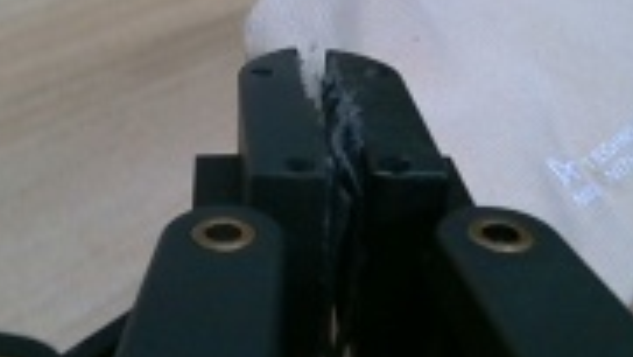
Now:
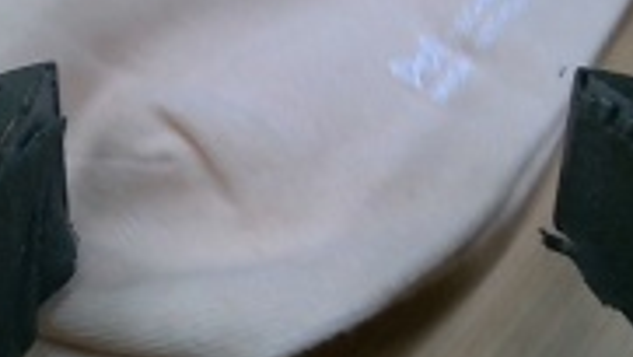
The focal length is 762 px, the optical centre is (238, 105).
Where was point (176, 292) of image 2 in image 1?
hidden
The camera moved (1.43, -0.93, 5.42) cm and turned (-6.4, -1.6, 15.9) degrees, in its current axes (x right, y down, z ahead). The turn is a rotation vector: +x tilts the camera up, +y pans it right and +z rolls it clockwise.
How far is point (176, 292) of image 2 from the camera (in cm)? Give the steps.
Match in image 1: hidden, so can't triangulate
Depth by eye: about 9.3 cm
